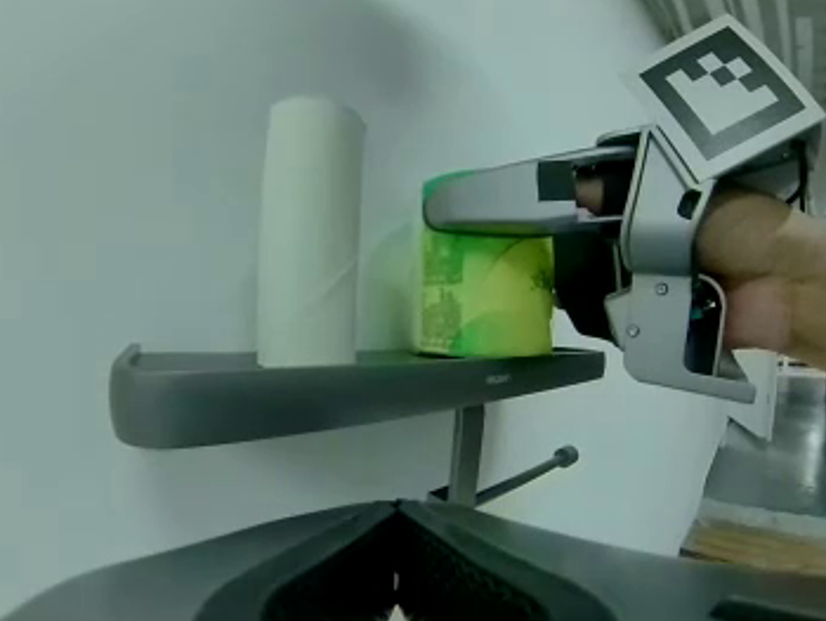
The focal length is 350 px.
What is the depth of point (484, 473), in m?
0.299
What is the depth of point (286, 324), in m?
0.121
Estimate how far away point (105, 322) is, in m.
0.140
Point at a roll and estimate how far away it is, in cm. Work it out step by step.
Location: (312, 166)
Edges: (259, 230), (358, 235)
Span in the image = sqrt((358 - 259)^2 + (235 - 230)^2) = 99 px
Actual span ≈ 3.7 cm
Distance = focal length * actual span / span in the image = 350 * 3.7 / 99 = 13.1 cm
